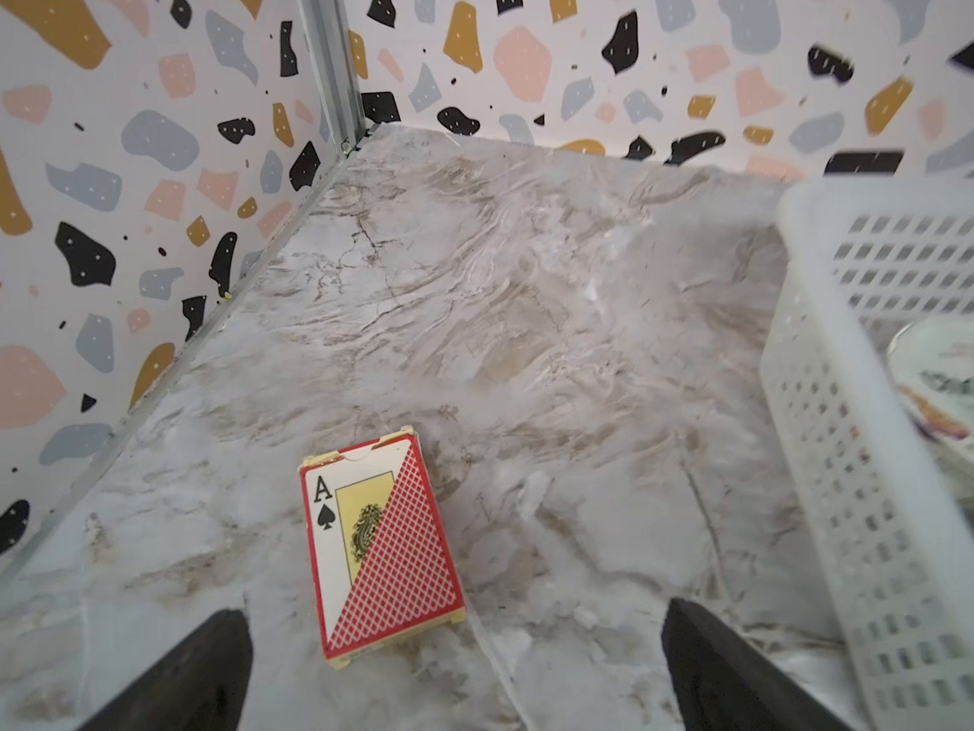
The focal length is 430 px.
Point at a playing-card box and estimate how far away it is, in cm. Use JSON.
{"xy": [381, 558], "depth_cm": 20.5}
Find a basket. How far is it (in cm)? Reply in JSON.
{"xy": [903, 250], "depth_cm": 23.3}
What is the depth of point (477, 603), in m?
0.21
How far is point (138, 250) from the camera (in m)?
0.31
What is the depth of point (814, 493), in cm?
21.1
